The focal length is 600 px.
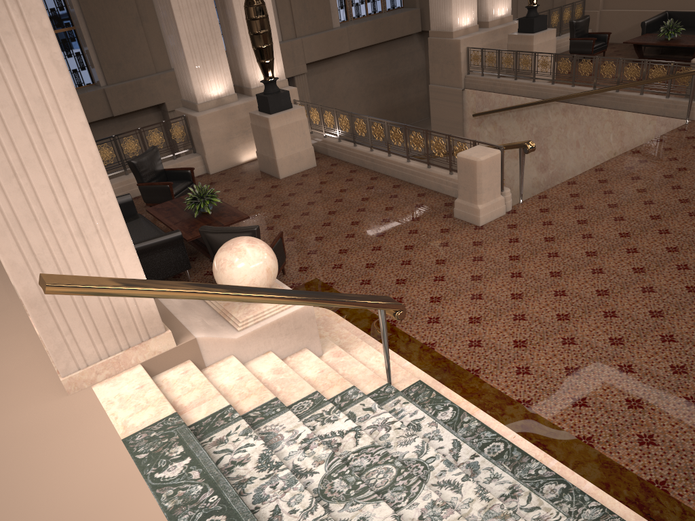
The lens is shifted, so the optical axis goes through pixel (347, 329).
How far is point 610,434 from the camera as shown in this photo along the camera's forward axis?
419 cm

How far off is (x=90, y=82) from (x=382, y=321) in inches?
572

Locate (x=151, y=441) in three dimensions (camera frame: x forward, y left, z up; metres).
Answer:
(3.33, 1.10, -0.63)

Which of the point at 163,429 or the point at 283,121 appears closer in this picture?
the point at 163,429

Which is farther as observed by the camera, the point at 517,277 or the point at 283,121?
the point at 283,121

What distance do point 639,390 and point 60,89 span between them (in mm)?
4320

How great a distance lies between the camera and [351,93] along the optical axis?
19607 mm

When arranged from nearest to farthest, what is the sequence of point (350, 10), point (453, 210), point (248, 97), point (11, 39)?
point (11, 39) < point (453, 210) < point (248, 97) < point (350, 10)

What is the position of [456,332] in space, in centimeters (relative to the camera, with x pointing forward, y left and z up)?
(546, -99, -3)

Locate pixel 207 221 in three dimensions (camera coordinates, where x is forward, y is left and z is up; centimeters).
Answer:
(733, 172, 132)

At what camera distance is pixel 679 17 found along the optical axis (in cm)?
1284

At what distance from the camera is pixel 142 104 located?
15.4 meters

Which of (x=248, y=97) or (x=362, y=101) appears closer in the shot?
(x=248, y=97)

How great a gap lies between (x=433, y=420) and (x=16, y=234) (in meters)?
2.80

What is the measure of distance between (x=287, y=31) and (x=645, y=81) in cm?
1127

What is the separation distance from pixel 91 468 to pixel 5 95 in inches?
77.5

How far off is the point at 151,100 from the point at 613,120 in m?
11.2

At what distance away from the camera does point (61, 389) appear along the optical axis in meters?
3.88

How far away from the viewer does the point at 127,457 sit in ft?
10.7

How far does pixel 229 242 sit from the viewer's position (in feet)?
14.9

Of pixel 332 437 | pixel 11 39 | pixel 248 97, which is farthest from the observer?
pixel 248 97

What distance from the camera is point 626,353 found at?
4891mm

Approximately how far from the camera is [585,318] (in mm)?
5361
